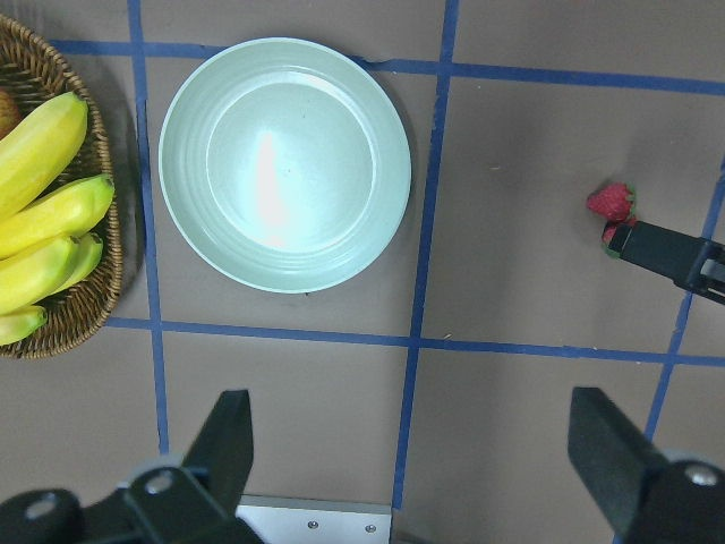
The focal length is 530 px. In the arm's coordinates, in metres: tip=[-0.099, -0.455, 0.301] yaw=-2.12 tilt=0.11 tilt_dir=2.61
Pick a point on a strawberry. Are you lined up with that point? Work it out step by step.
Strawberry: pixel (613, 203)
Spot straight below the gripper: (392, 211)
Error right in the image ~ 0.173 m
Error up in the image ~ 0.004 m
Image right, in the arm's axes = (cos(yaw), sin(yaw)) = (cos(-2.12), sin(-2.12)) = (-0.522, -0.853)
Image up, in the arm's axes = (-sin(yaw), cos(yaw)) = (0.853, -0.522)
Move = error right * image right + error up * image up = 0.173 * (-0.522, -0.853) + 0.004 * (0.853, -0.522) = (-0.087, -0.150) m
Goal = tip + move = (-0.099, -0.455) + (-0.087, -0.150) = (-0.186, -0.605) m
Length of the move = sqrt((-0.087)**2 + (-0.150)**2) = 0.173 m
Lined up (within 0.02 m)? 0.173 >= 0.02, so no
